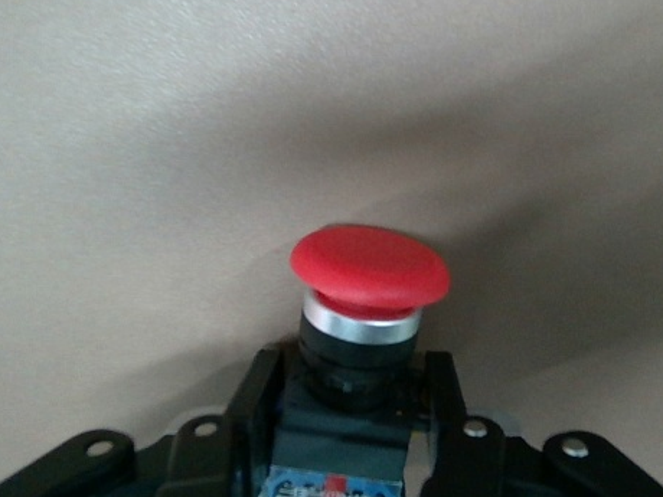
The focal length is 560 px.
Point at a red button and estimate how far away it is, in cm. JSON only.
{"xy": [369, 272], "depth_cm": 13.6}
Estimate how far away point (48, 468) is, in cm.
10.1
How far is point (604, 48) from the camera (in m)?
0.147
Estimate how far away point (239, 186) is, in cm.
14.6
